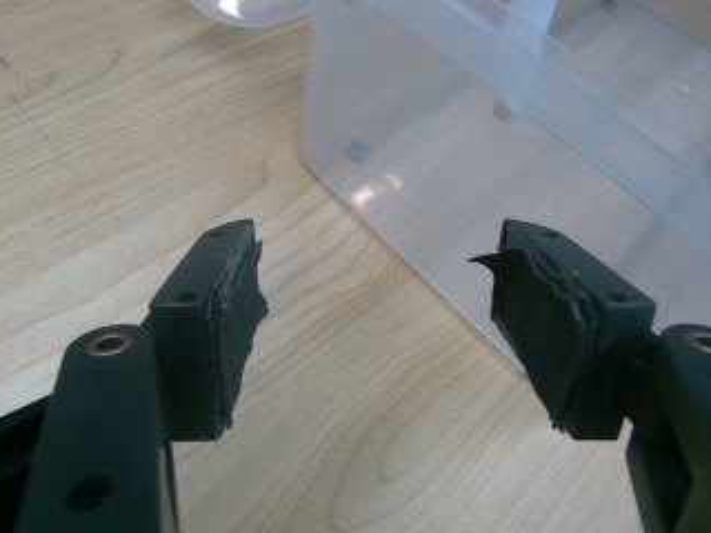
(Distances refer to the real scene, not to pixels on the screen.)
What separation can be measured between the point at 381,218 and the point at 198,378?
128 millimetres

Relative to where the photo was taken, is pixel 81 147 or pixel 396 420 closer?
pixel 396 420

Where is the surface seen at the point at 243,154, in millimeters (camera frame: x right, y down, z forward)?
(-50, -50, 214)

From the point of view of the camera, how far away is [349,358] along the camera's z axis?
0.17 meters

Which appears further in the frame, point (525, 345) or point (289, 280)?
point (289, 280)

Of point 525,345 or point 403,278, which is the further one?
point 403,278

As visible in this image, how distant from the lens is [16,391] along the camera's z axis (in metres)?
0.15

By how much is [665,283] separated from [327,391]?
4.14 inches

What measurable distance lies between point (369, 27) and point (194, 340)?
0.375 ft

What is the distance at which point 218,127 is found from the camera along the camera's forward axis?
8.64 inches

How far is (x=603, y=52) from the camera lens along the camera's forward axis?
31.4 cm

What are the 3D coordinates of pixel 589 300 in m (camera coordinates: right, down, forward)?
(0.038, 0.006, 0.080)

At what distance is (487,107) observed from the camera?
13.1 cm

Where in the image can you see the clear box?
(558, 156)

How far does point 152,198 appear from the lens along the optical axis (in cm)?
19.3

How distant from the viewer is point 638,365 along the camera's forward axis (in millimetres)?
76

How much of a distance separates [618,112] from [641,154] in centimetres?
1.0

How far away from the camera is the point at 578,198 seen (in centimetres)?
12.7
